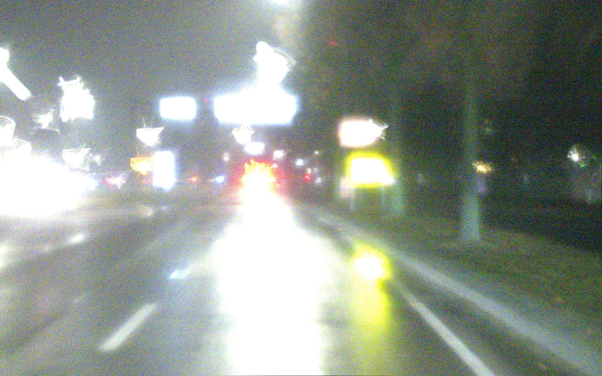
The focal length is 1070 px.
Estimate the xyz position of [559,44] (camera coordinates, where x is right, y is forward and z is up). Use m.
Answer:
(4.23, 17.44, 2.26)

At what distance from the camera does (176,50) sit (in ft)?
240

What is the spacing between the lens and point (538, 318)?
34.0ft

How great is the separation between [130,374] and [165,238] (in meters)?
66.0

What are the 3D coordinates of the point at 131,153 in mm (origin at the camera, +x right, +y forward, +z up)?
(-11403, 73329, 2089)

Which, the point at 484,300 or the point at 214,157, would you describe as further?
the point at 214,157

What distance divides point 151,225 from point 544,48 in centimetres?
5749

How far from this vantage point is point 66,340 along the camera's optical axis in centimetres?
968

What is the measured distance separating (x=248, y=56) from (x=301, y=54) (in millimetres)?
3686

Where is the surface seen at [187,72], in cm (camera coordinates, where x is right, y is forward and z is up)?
(-763, 7342, 759)

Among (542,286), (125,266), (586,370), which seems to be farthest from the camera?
(125,266)

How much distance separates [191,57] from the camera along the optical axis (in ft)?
240

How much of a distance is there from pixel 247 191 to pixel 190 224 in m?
4.49

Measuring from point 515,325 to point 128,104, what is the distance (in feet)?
212

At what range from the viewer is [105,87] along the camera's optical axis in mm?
72713

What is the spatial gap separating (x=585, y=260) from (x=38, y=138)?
20.8 m

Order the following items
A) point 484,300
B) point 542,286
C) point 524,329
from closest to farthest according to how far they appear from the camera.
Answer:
point 524,329 → point 484,300 → point 542,286

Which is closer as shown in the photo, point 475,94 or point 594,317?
point 594,317

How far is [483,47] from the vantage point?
63.4 feet

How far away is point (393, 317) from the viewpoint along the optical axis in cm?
3355

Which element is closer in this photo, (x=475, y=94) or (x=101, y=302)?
(x=101, y=302)

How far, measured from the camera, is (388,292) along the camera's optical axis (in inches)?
1328

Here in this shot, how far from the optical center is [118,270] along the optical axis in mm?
16075
